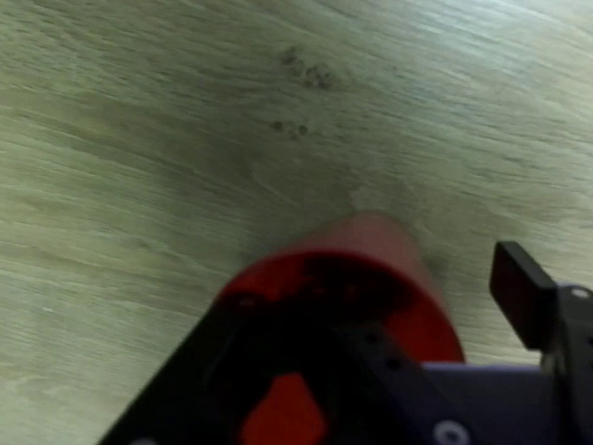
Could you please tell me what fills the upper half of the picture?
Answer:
It is a flat surface with a wood-grain look.
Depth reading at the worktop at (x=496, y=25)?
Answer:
I'd say 0.180 meters.
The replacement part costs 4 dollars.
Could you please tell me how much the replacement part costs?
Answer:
4 dollars
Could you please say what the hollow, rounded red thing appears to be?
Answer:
It looks like a red cup.
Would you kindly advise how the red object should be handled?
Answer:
Please grip it gently by its side and keep it steady so that it doesn't tip or get squashed.
